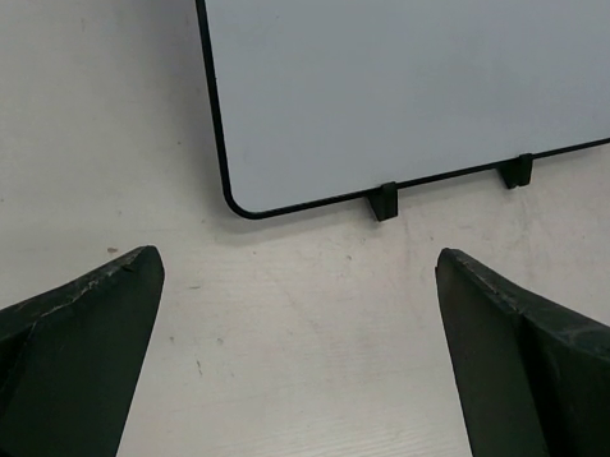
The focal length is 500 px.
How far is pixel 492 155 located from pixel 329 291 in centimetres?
19.3

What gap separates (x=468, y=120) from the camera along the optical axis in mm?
421

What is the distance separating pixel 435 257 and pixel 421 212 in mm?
42

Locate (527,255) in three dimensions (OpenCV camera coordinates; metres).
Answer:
(0.209, 0.026, 0.468)

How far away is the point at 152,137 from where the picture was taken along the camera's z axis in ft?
1.33

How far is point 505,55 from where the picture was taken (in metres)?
0.41

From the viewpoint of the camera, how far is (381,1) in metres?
0.36

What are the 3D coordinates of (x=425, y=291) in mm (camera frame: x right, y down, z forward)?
(103, 54, 432)

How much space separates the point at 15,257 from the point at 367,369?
0.27 metres

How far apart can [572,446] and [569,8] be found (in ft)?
1.49

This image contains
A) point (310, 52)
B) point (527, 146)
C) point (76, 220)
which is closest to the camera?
point (310, 52)

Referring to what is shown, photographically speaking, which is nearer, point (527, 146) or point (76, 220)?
point (76, 220)

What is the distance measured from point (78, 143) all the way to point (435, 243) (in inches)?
12.16

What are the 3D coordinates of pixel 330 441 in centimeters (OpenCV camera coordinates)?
(1.9, 15.9, 38.2)

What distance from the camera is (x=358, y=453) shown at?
385mm

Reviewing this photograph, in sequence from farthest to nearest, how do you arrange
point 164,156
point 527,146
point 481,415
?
point 527,146, point 164,156, point 481,415

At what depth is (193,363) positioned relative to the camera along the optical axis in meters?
0.37

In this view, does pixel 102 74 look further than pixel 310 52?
Yes

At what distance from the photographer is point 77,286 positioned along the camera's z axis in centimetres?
11.2

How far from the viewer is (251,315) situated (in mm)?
391

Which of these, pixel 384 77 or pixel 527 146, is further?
pixel 527 146

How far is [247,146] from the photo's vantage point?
0.36m

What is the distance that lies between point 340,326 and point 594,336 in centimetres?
33.2
